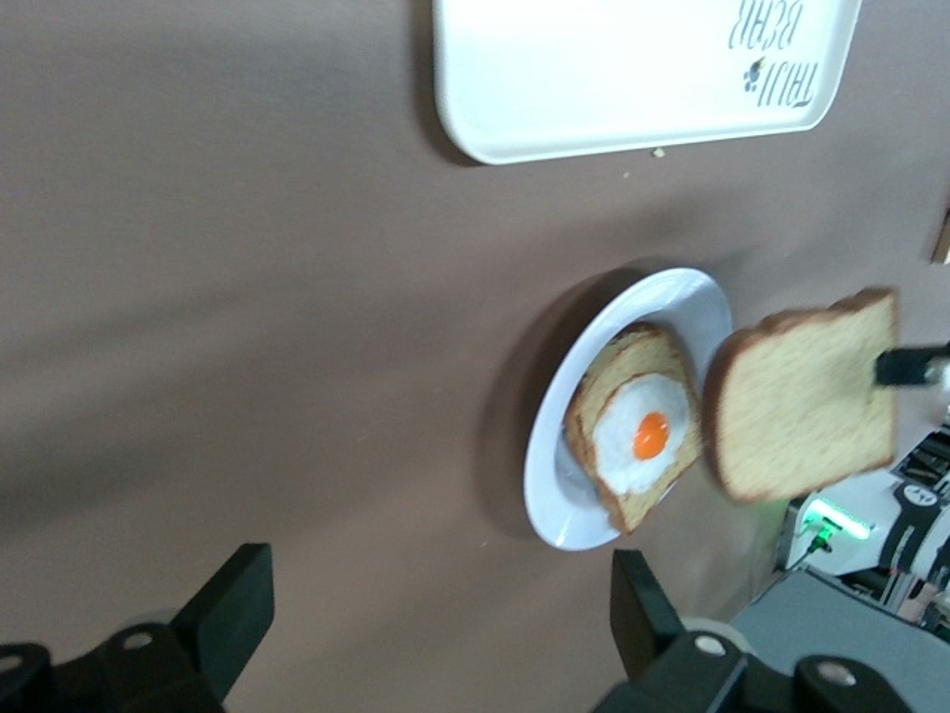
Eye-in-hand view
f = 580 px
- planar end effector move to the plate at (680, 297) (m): 0.147 right / 0.086 up
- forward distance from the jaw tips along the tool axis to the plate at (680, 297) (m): 0.236
